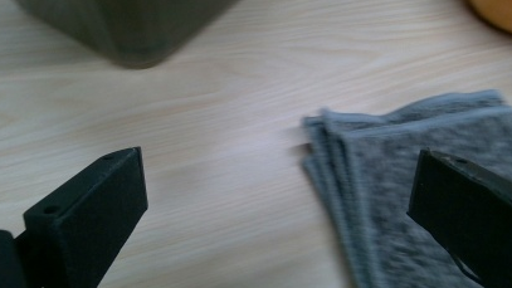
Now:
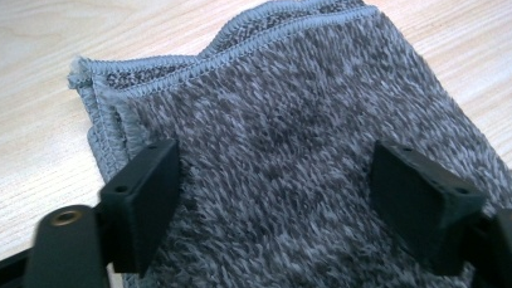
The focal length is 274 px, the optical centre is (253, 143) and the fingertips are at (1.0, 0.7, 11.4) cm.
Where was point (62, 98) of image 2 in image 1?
[274, 127]
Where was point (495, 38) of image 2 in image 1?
out of view
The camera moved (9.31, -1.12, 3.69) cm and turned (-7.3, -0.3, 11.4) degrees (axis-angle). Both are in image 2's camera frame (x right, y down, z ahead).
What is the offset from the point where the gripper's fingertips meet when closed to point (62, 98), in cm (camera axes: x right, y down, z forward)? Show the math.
Match in image 1: (274, 127)
Lens distortion: small
Corrected for the turn = (274, 127) rotated by (7.3, 0.3, -11.4) degrees = (269, 88)
Shift in x = 269 - 62 = 207 px
Pixels from centre = 269 - 253 = 16 px
Depth = (focal length × move right - pixels from centre × move ahead) / shift = (274 × 9.31 - 16 × 3.69) / 207 = (2550.94 - 59.04) / 207 = 2491.9 / 207 = 12.0 cm
Right of the camera = (x - centre x) × depth / focal length = (62 - 253) × 12.0 / 274 = -8.4 cm
Down from the camera = (y - centre y) × depth / focal length = (98 - 143) × 12.0 / 274 = -2.0 cm
From the fingertips = (right, down, depth) - fingertips = (-8.4, -2.0, 12.0) - (1.0, 0.7, 11.4) = (-9.4, -2.7, 0.6) cm
Would the fingertips close on that exact spot? no
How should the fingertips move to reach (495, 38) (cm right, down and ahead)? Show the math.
Match in image 1: out of view, so can't triangulate
Depth ≈ 14.6 cm
Right of the camera = (x - centre x) × depth / focal length = (495 - 253) × 14.6 / 274 = 12.9 cm
Down from the camera = (y - centre y) × depth / focal length = (38 - 143) × 14.6 / 274 = -5.6 cm
From the fingertips = (right, down, depth) - fingertips = (12.9, -5.6, 14.6) - (1.0, 0.7, 11.4) = (11.9, -6.3, 3.2) cm
Would the fingertips close on that exact spot? no
